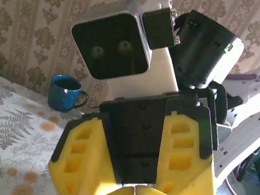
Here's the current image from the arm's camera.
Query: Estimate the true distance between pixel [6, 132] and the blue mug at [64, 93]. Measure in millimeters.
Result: 185 millimeters.
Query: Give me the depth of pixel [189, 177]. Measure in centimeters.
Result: 9.9 centimeters.
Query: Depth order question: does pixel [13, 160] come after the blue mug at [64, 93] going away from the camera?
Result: No.
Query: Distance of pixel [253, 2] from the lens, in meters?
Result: 0.609 meters.
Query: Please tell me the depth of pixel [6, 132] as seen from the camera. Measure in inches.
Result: 21.7 inches.
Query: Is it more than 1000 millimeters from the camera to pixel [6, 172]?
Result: No.
